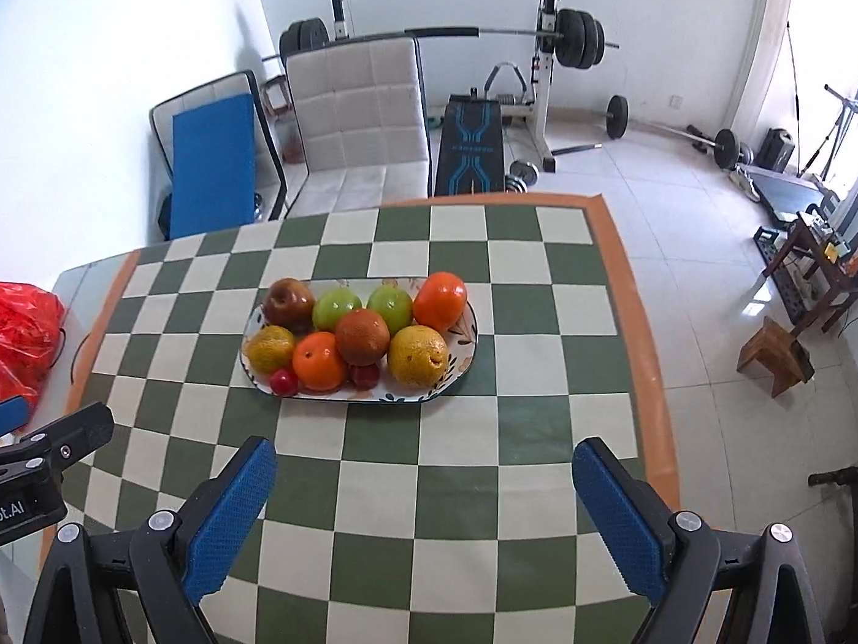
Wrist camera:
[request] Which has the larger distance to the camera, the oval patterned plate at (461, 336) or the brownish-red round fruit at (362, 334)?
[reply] oval patterned plate
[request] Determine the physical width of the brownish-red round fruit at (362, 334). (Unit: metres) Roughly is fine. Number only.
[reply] 0.05
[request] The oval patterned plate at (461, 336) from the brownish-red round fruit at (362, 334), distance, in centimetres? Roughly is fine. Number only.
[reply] 12
